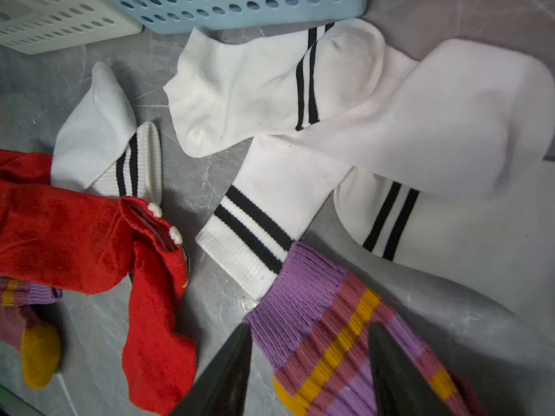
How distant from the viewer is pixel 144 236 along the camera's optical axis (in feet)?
0.705

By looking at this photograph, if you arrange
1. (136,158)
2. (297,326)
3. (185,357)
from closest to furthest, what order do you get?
1. (297,326)
2. (185,357)
3. (136,158)

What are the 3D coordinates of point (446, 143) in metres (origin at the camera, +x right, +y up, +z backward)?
(0.102, 0.036, -0.129)

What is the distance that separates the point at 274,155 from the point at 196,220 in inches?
3.52

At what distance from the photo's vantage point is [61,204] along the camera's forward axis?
241 millimetres

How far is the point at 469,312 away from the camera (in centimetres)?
12.6

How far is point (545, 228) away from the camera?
10.9 centimetres

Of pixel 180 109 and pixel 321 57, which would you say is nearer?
pixel 321 57

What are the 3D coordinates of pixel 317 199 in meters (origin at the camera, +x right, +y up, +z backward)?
(0.030, 0.006, -0.163)

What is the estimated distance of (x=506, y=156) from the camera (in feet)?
0.384

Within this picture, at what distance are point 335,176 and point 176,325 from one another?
18.4 centimetres

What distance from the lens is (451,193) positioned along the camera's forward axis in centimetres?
12.8

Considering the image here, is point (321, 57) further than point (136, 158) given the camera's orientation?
No

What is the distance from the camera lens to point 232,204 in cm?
19.1

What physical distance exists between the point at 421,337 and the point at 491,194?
0.090 metres

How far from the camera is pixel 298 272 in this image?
16.0 cm

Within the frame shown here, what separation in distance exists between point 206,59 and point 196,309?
0.635 ft
